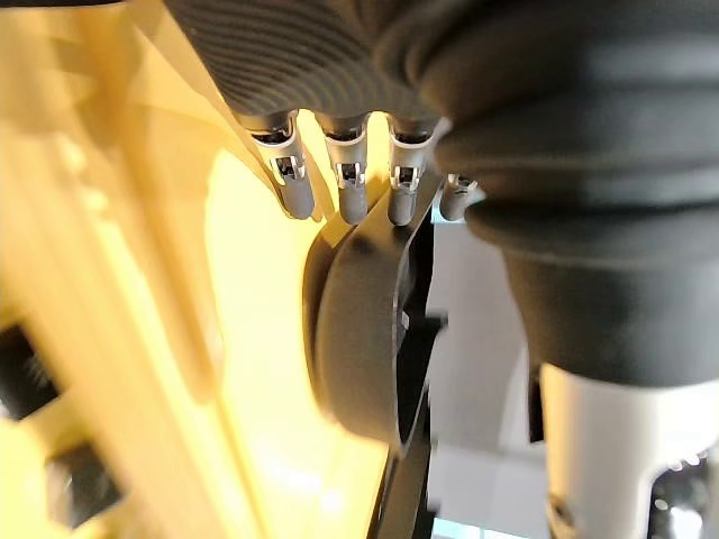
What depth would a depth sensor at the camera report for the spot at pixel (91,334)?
3.3 in
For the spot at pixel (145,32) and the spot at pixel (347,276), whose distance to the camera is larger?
the spot at pixel (347,276)
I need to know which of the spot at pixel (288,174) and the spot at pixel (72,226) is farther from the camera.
the spot at pixel (288,174)
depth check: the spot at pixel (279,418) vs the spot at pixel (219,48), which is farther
the spot at pixel (279,418)
